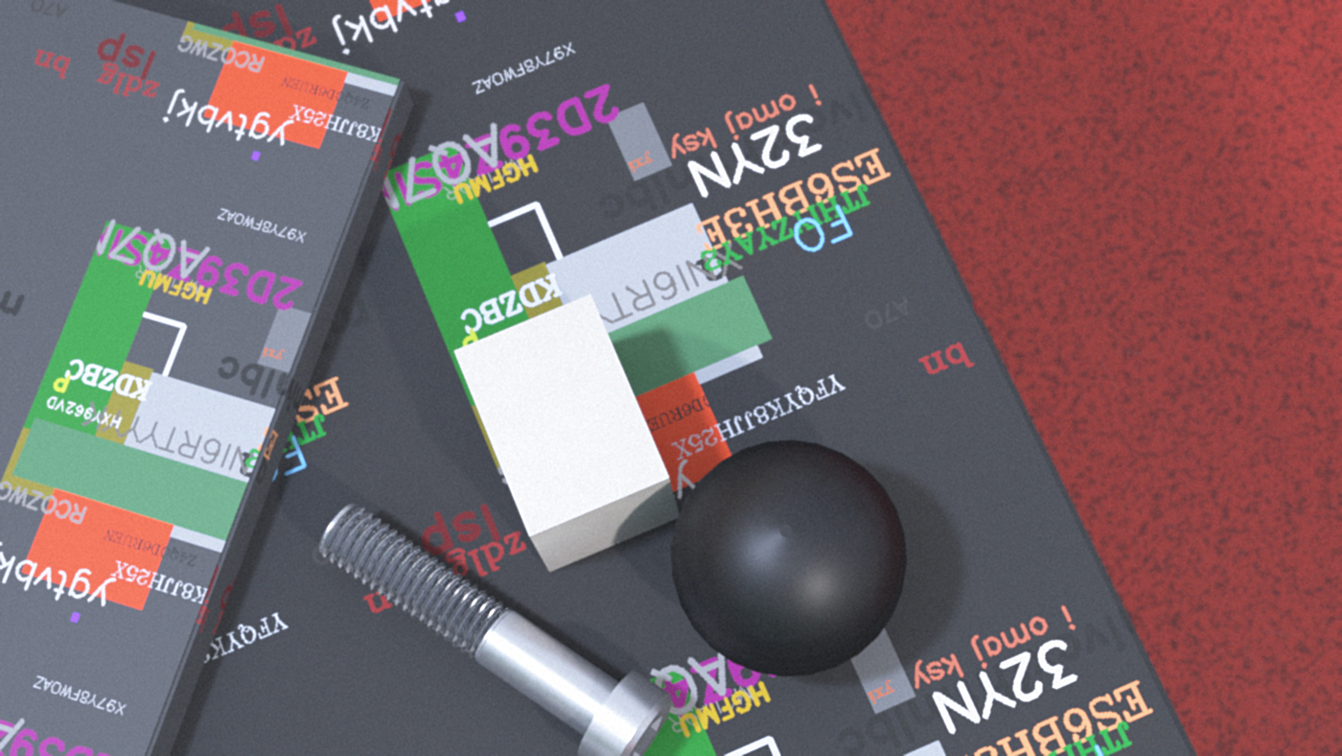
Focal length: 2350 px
Side to side, the width of the ball is about 2.2 inches.
Measured across, the block comes to 1.4 inches.
The longest measurement of the block is around 2.4 inches.
The ball sits 21.2 inches from the camera.
